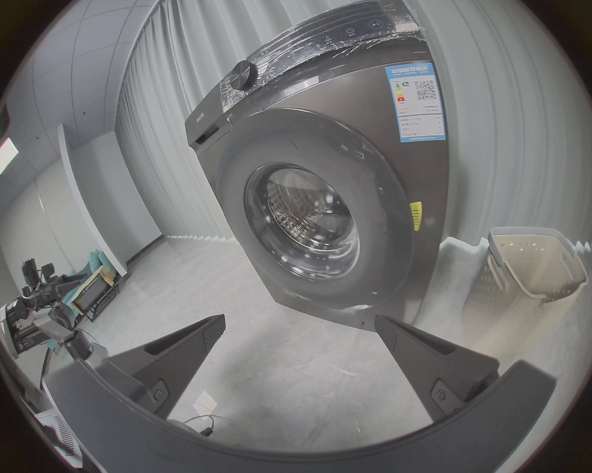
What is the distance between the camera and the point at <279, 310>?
73.4 cm, roughly.
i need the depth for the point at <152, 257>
The depth is 225.9 cm.
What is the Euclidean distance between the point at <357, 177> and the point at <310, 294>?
Approximately 39.5 cm.
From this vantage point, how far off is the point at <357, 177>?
About 25.6 cm.
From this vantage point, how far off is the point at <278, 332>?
Estimated at 63.1 cm.
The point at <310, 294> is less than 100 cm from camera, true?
Yes.
